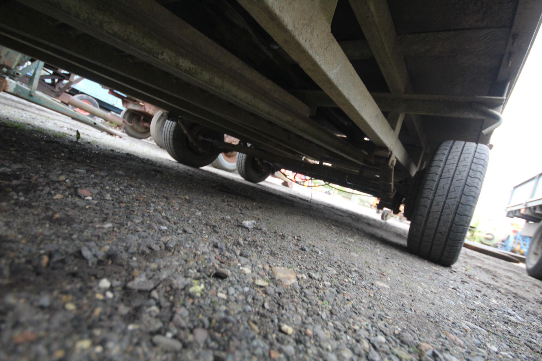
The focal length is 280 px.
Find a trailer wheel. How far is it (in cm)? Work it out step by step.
Pixel: (447, 201)
Edges: (427, 259), (467, 142)
Size in the image = √((467 − 427)² + (259 − 142)²) = 124 px
Physical size ≈ 56.4 cm
Depth = focal length × physical size ÷ size in the image = 280 × 56.4 ÷ 124 = 127.4 cm
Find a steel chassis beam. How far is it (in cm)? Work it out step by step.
Pixel: (417, 103)
Edges: (292, 92), (500, 107)
Size in the image = √((500 − 292)² + (107 − 92)²) = 209 px
Physical size ≈ 84.8 cm
Depth = focal length × physical size ÷ size in the image = 280 × 84.8 ÷ 209 = 113.6 cm
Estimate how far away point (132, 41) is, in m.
0.844
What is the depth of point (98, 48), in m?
1.020
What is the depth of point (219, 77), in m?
0.977
